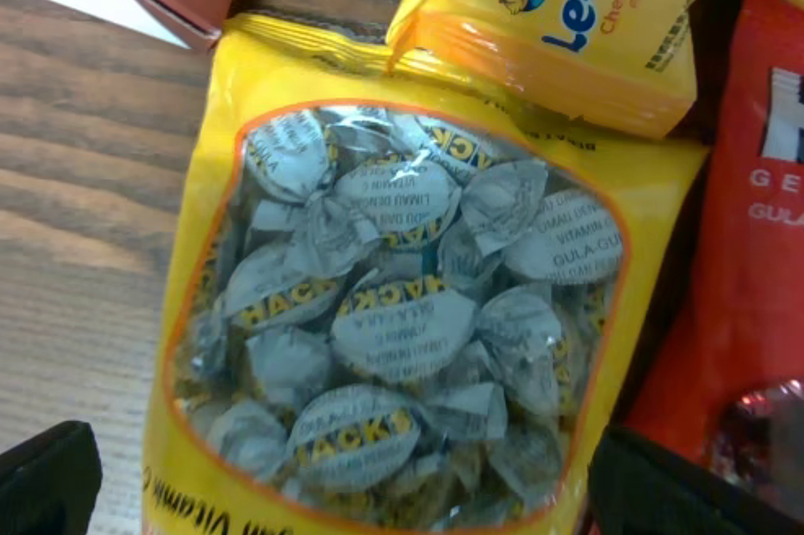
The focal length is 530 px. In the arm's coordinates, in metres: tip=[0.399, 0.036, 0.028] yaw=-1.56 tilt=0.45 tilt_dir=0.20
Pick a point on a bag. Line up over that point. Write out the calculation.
Bag: at (424, 232)
Where the gripper would land: (335, 447)
Gap right in the picture ≈ 0.016 m
Gap up in the picture ≈ 0.040 m
Picture right, in the arm's axes = (cos(yaw), sin(yaw)) = (cos(-1.56), sin(-1.56)) = (0.011, -1.000)
Picture up, in the arm's axes = (-sin(yaw), cos(yaw)) = (1.000, 0.011)
Move = gap right × picture right + gap up × picture up = 0.016 × (0.011, -1.000) + 0.040 × (1.000, 0.011) = (0.040, -0.016) m
New position = tip + move = (0.399, 0.036) + (0.040, -0.016) = (0.439, 0.020) m
Length of the move = √(0.040² + (-0.016)²) = 0.043 m
Lined up already (within 0.02 m)? 0.043 ≥ 0.02, so no
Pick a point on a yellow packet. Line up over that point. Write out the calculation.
Yellow packet: at (576, 35)
Where the gripper would land: (335, 447)
Gap right in the picture ≈ 0.046 m
Gap up in the picture ≈ 0.080 m
Picture right, in the arm's axes = (cos(yaw), sin(yaw)) = (cos(-1.56), sin(-1.56)) = (0.011, -1.000)
Picture up, in the arm's axes = (-sin(yaw), cos(yaw)) = (1.000, 0.011)
Move = gap right × picture right + gap up × picture up = 0.046 × (0.011, -1.000) + 0.080 × (1.000, 0.011) = (0.081, -0.045) m
New position = tip + move = (0.399, 0.036) + (0.081, -0.045) = (0.480, -0.009) m
Length of the move = √(0.081² + (-0.045)²) = 0.093 m
Lined up already (within 0.02 m)? 0.093 ≥ 0.02, so no
